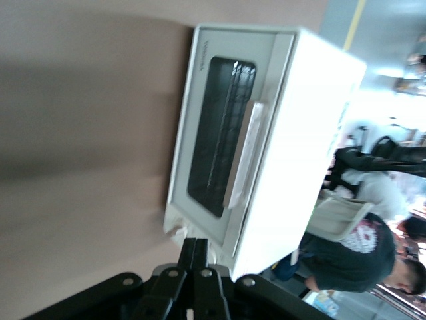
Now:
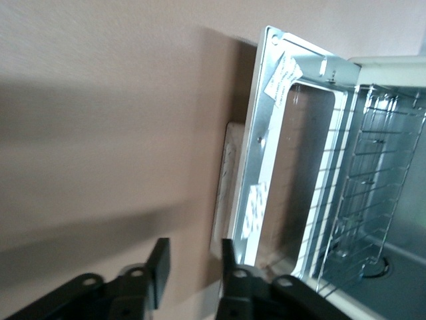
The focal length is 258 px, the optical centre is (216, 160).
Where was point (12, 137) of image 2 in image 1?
out of view
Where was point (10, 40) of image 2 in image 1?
out of view
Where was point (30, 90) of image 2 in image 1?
out of view
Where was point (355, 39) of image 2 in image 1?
[225, 10]
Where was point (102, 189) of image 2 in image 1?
out of view
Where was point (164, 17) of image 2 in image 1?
out of view
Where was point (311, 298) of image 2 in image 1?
on the gripper
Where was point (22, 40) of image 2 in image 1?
out of view
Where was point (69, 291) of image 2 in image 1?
on the gripper
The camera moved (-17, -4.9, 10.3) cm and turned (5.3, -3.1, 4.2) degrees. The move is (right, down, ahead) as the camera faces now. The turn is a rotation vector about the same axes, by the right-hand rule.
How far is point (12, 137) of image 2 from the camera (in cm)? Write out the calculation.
In image 1: out of view, so can't triangulate
Depth ≈ 13.4 cm
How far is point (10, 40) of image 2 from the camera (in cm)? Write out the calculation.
In image 1: out of view, so can't triangulate
Depth ≈ 12.4 cm
